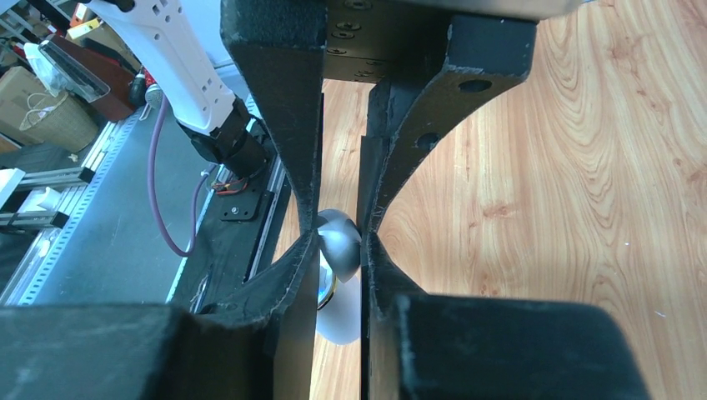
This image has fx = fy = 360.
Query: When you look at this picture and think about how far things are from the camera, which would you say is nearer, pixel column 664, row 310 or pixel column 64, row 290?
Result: Pixel column 664, row 310
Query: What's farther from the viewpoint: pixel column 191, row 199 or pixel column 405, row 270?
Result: Pixel column 191, row 199
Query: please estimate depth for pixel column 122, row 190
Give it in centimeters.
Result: 72.3 cm
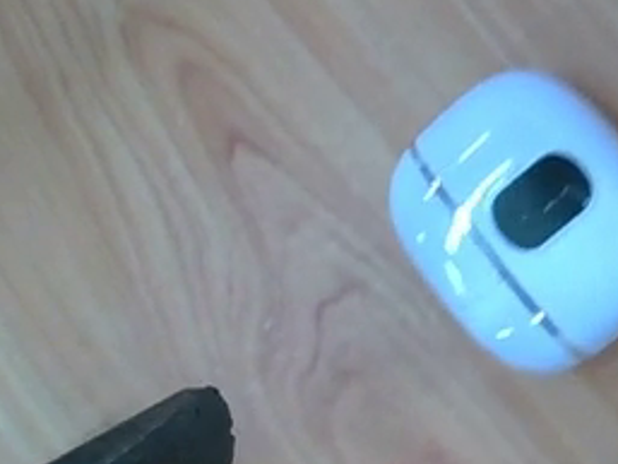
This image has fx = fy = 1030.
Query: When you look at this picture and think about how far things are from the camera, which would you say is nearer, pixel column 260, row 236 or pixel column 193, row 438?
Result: Pixel column 193, row 438
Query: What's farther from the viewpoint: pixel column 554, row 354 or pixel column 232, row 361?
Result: Pixel column 232, row 361
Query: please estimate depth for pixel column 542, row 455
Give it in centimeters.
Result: 20.6 cm
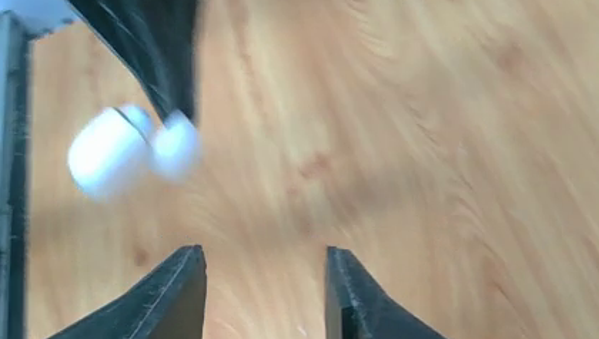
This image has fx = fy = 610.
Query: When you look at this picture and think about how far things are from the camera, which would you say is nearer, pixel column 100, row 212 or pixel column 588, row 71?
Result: Pixel column 588, row 71
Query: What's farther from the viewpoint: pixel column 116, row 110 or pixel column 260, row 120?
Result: Pixel column 260, row 120
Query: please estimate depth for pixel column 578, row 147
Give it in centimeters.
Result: 45.4 cm
